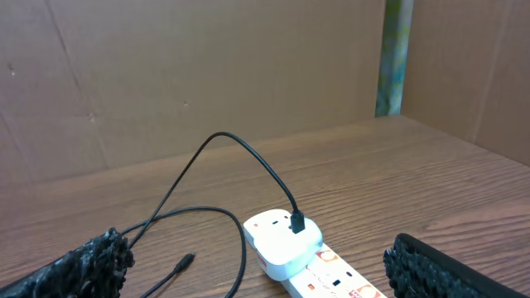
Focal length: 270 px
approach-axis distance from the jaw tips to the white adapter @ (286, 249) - 13 cm.
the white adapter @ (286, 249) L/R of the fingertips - Right.
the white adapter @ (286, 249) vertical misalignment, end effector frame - Down 13 cm.
